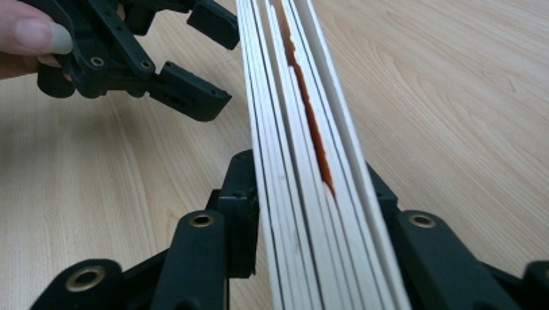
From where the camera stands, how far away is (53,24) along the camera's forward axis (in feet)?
0.433

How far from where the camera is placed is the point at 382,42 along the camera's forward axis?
0.965 ft

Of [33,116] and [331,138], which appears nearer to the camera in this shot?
[331,138]

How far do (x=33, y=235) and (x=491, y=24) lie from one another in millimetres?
438

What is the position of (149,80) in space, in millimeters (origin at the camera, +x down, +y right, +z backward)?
(-39, -64, -149)

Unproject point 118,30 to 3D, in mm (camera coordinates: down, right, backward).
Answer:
(-63, -79, -145)

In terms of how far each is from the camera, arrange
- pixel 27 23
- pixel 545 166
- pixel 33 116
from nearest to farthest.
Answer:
1. pixel 27 23
2. pixel 545 166
3. pixel 33 116

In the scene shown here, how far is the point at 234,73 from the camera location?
27.8 cm

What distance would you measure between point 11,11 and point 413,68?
0.280m

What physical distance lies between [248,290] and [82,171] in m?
0.154

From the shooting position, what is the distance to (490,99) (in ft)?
0.781

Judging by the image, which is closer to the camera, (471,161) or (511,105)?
(471,161)

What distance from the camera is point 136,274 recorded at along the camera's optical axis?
6.2cm

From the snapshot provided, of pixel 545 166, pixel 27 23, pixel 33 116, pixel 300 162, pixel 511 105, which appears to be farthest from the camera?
pixel 33 116

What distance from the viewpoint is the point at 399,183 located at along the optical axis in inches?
7.73

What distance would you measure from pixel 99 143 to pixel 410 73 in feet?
0.894

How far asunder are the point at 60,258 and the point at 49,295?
0.160 metres

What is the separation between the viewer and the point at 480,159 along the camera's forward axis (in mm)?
204

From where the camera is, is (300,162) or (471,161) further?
(471,161)

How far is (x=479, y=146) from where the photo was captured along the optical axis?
21.1cm

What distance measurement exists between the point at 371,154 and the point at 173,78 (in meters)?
0.142

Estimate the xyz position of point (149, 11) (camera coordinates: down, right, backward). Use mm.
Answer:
(-99, -86, -199)

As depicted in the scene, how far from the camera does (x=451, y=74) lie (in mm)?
259
